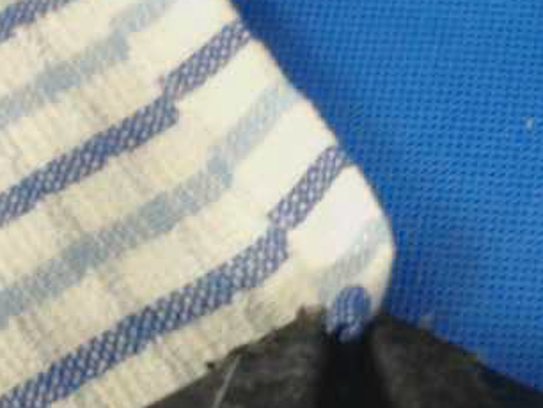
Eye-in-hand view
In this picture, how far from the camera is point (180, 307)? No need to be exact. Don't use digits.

six inches

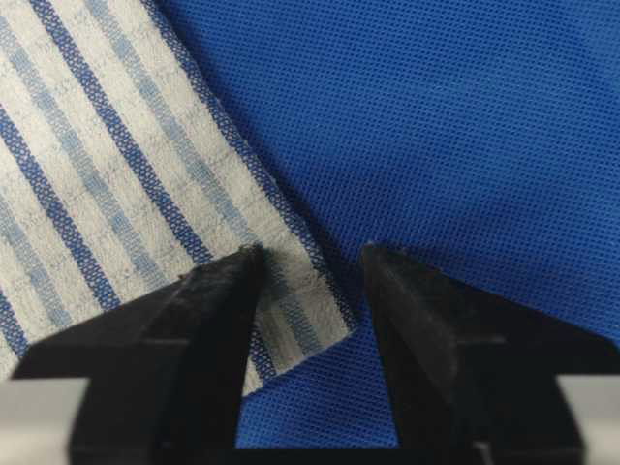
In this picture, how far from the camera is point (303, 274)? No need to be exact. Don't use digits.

seven inches

